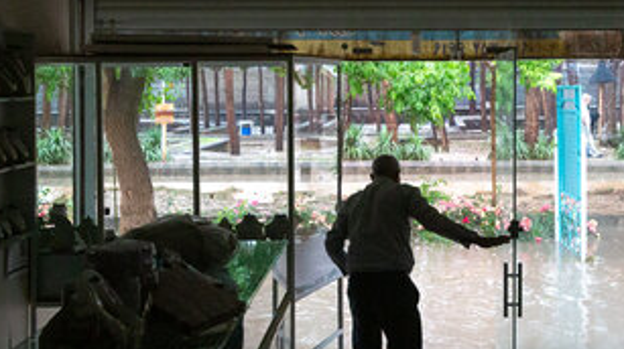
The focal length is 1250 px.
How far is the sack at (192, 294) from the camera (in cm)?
343.0
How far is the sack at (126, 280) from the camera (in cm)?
318.8
